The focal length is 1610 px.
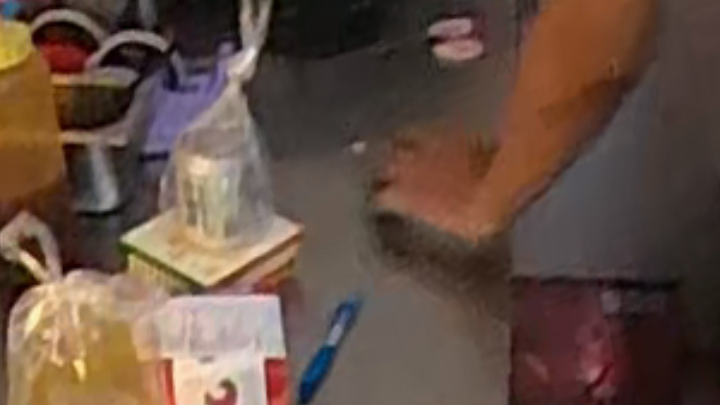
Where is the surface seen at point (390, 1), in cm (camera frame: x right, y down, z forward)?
(2.8, -19.1, 153.4)

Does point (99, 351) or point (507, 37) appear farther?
point (507, 37)

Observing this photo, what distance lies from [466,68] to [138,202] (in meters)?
0.352

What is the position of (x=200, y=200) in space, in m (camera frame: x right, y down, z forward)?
(-0.118, -0.002, 1.186)

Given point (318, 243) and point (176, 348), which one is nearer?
point (176, 348)

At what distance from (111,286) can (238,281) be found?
309 mm

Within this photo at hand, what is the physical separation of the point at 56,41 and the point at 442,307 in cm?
43.8

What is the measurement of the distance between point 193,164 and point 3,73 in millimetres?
170

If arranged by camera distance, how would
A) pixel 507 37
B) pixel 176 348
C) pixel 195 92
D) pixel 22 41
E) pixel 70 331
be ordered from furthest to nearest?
pixel 507 37 → pixel 195 92 → pixel 22 41 → pixel 176 348 → pixel 70 331

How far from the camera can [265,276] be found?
122.8 cm

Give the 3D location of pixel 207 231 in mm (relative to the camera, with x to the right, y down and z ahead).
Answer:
(-114, 22, 1202)

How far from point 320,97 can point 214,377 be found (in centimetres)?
44.8

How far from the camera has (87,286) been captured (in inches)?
36.25

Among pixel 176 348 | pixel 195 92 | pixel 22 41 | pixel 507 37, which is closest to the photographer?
pixel 176 348

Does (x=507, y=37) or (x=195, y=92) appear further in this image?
(x=507, y=37)

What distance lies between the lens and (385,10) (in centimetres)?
152.9

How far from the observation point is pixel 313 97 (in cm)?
148.0

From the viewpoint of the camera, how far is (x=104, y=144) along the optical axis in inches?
52.42

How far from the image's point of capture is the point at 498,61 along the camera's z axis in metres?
1.550

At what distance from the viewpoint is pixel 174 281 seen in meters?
1.217

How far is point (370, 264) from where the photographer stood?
1245mm

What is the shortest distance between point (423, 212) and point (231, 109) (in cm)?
20.4

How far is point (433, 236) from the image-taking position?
1264 millimetres
